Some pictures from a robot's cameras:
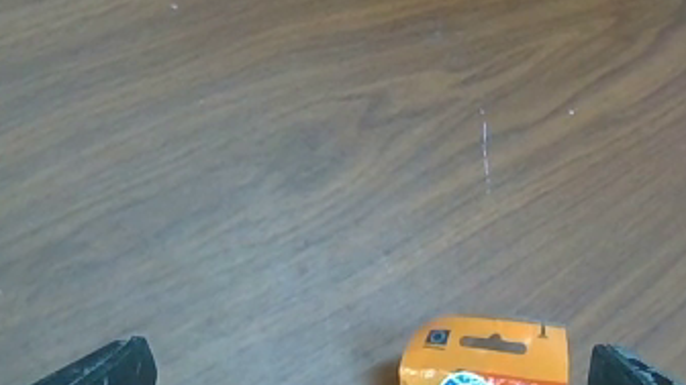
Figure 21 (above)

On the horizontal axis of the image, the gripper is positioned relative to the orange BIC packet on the left.
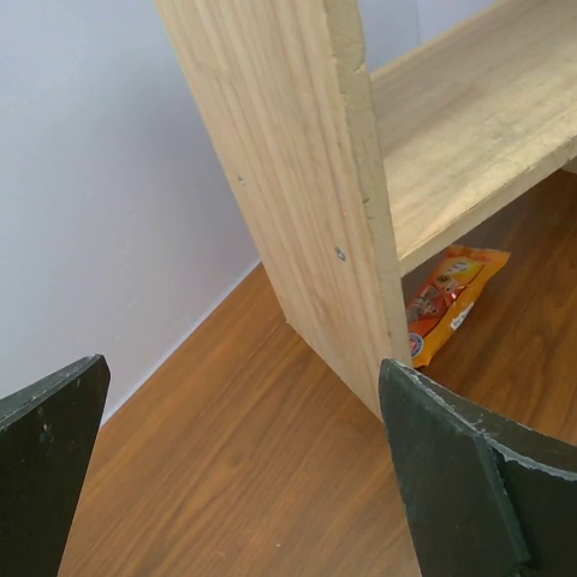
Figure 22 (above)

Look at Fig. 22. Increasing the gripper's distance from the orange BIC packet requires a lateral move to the left.
